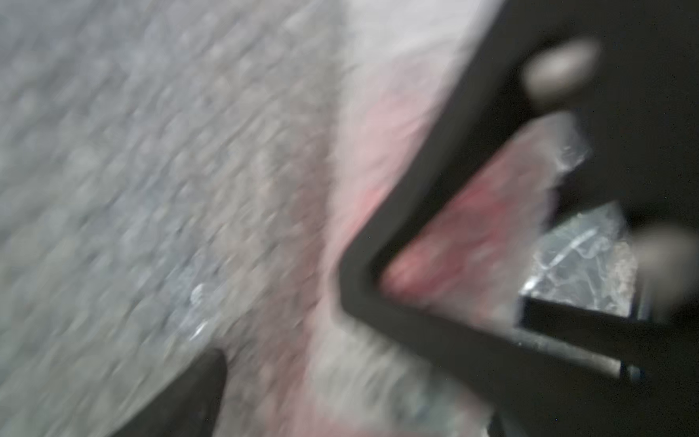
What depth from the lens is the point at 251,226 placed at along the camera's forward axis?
0.106 metres

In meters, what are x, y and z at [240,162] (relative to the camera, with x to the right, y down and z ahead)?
(-0.042, -0.021, 0.104)

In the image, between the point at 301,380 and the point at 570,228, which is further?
the point at 570,228

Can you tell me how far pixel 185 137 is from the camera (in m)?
0.098

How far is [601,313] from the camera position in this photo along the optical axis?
7.7 cm

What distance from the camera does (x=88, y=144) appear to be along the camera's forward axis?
90mm

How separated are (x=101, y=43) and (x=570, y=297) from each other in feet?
0.820

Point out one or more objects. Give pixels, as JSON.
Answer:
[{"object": "bottle", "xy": [459, 237]}]

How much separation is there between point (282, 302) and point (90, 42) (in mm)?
109

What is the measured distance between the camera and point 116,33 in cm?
9.1

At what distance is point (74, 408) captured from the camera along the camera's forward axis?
0.300 ft

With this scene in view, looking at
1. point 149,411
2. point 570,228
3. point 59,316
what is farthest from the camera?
point 570,228

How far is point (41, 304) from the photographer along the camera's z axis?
88 millimetres

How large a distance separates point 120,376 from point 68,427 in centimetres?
2.0

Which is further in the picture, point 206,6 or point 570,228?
point 570,228

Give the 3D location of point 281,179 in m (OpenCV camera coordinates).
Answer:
(-0.028, -0.015, 0.109)

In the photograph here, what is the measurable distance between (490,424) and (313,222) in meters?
0.091

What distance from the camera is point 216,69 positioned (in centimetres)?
10.1
